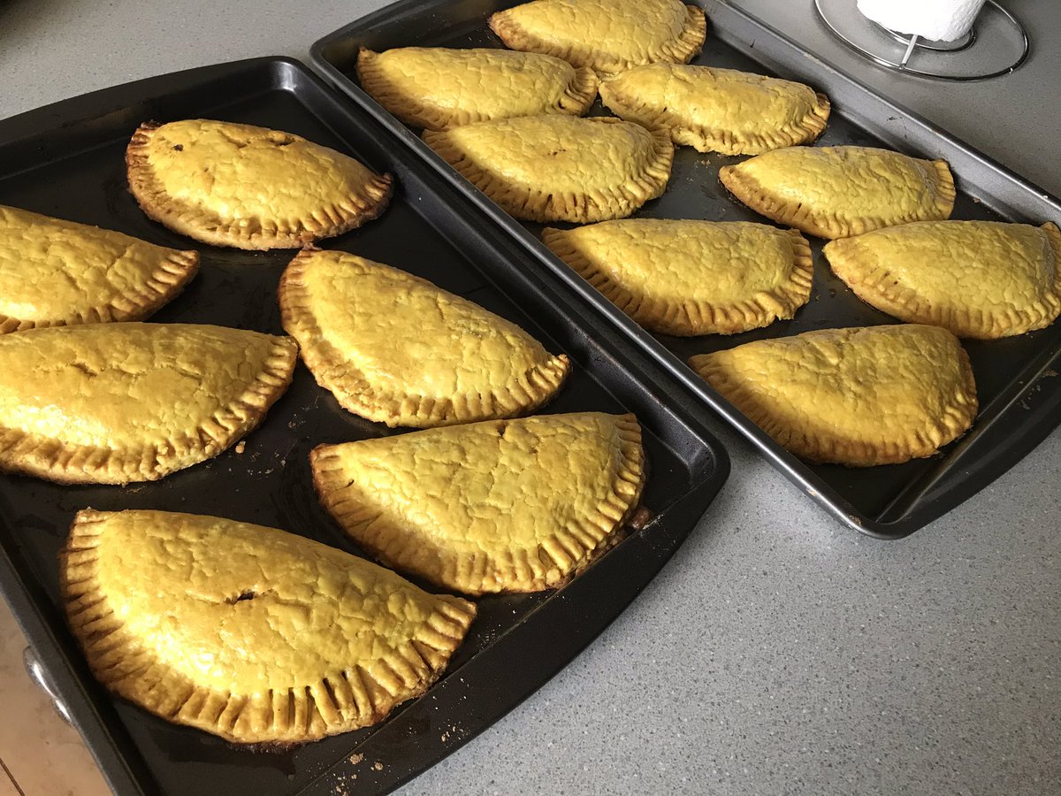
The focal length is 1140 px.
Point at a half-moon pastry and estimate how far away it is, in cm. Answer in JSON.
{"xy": [250, 624], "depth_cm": 41.6}
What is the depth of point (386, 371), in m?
0.510
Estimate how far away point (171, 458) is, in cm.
47.1
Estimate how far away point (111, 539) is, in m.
0.435
